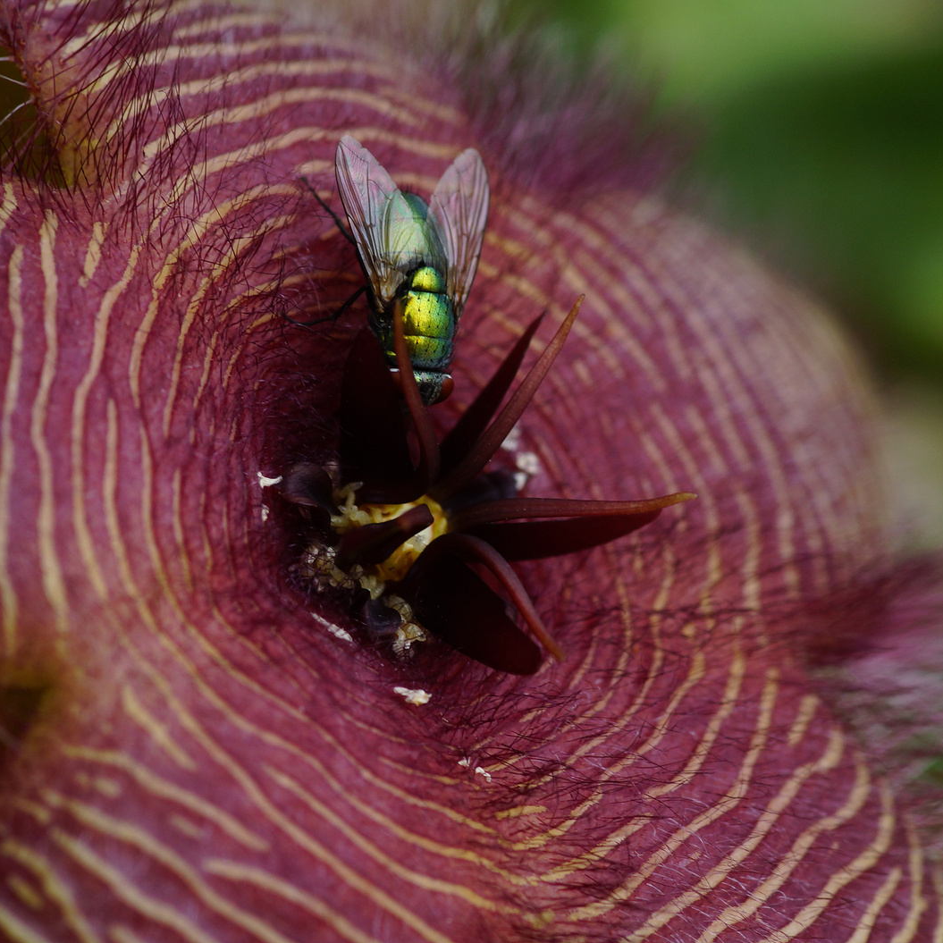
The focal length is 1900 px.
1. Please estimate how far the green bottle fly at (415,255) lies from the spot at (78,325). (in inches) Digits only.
0.6
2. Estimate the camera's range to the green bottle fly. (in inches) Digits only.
2.9
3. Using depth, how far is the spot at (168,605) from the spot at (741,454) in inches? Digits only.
1.4
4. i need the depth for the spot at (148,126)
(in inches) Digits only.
2.7
